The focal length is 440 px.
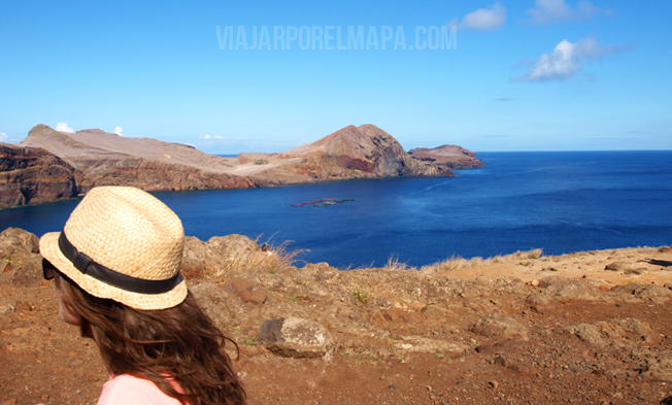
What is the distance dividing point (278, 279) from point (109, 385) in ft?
18.4

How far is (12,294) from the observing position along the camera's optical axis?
228 inches

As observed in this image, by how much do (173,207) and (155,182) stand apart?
23447 mm

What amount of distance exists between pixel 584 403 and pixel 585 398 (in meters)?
0.10

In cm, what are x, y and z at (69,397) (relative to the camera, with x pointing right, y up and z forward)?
(-215, -157, 356)

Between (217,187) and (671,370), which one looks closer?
(671,370)

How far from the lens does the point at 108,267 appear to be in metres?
1.15

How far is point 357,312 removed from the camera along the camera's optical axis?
19.5 feet

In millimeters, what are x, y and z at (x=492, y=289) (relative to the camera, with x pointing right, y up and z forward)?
(2639, -1463, 7445)

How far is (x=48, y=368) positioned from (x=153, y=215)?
3.73 m

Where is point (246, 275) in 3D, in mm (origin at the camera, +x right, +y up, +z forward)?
(-1342, -1102, 6633)

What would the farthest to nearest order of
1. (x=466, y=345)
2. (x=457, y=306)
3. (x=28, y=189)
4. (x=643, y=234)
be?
(x=28, y=189) → (x=643, y=234) → (x=457, y=306) → (x=466, y=345)

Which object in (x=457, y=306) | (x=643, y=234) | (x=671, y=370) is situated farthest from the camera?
(x=643, y=234)

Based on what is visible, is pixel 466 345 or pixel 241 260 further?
pixel 241 260

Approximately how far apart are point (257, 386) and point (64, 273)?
125 inches

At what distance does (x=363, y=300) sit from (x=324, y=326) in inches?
54.0

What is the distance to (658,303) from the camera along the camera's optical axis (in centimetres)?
648

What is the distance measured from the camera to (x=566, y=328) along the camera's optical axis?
5.51 meters

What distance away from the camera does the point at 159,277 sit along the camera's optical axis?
46.3 inches

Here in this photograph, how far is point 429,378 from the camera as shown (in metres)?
4.33

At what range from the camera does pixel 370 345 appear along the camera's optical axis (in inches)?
196

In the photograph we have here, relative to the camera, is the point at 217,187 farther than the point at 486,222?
Yes

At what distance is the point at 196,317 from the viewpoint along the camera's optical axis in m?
1.30
